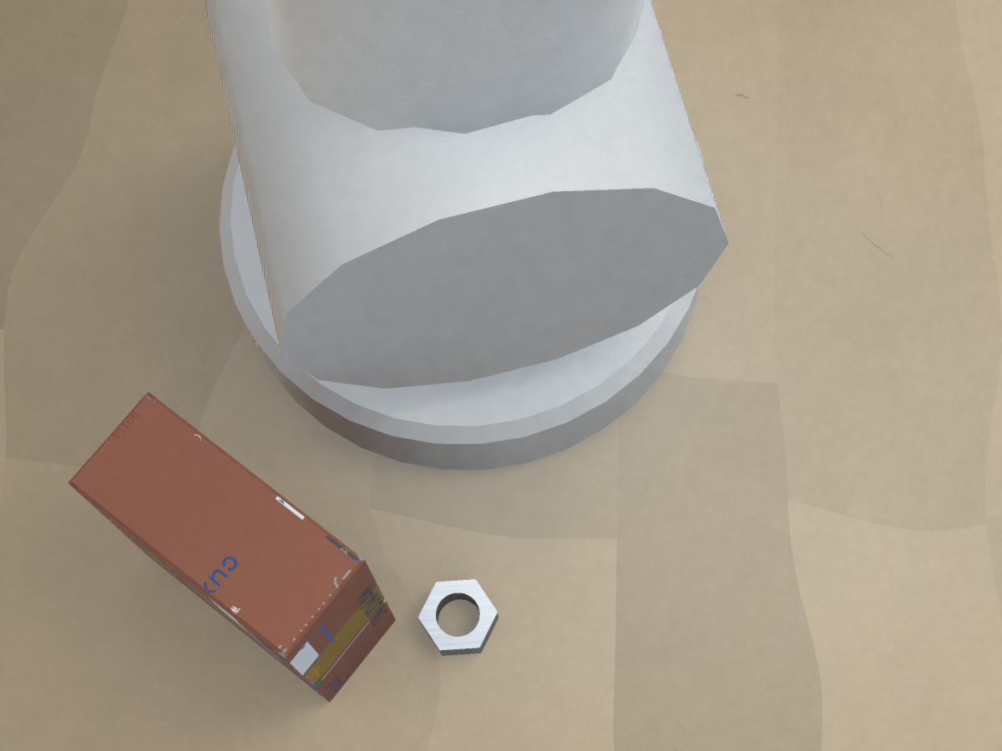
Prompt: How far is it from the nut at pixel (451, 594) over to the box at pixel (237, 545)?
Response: 87 millimeters.

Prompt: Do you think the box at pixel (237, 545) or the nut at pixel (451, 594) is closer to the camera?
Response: The box.

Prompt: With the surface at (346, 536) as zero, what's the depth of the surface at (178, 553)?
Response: -84 millimeters.

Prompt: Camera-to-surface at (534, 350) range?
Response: 428 millimeters.

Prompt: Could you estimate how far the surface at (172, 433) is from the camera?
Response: 404 millimeters.

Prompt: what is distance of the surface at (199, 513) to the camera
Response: 398 millimeters.

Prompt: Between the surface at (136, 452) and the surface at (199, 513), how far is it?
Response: 22 millimeters.

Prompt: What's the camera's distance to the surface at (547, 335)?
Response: 420 millimeters.

